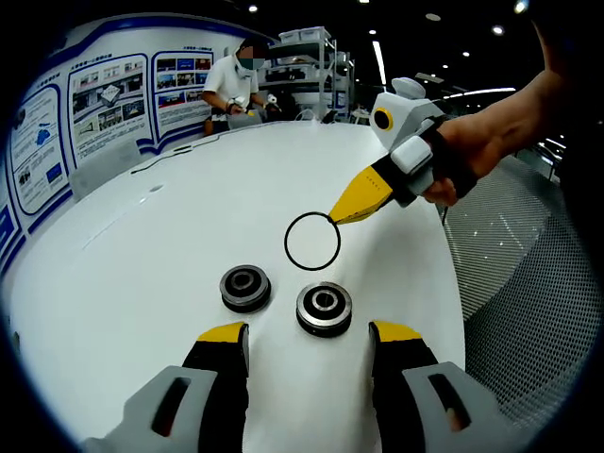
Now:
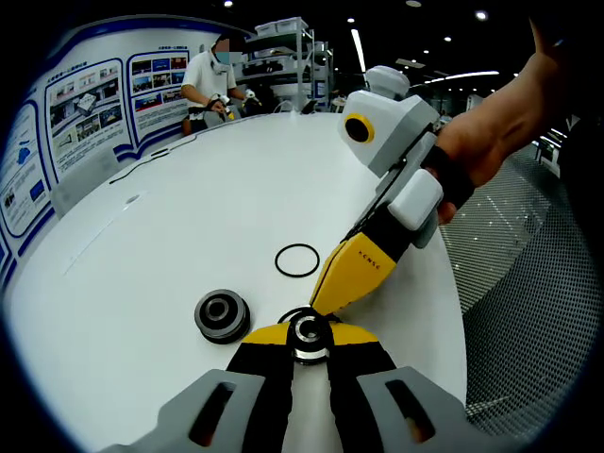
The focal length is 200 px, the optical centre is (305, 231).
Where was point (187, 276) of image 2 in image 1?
[212, 255]
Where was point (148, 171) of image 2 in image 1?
[171, 164]
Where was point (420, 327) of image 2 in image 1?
[423, 312]
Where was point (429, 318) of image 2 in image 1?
[432, 306]
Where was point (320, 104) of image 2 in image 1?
[340, 114]
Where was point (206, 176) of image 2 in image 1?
[230, 173]
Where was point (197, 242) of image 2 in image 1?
[223, 227]
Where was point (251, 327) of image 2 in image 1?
[271, 299]
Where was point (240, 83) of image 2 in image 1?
[262, 89]
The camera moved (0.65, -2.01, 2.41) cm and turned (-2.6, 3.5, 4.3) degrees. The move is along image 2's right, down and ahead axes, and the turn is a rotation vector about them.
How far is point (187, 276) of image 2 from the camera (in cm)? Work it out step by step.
Match in image 1: (212, 255)
Lens distortion: too large to triangulate
Depth ≈ 17.6 cm
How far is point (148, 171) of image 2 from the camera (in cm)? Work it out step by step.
Match in image 1: (171, 164)
Lens distortion: too large to triangulate
Depth ≈ 49.8 cm
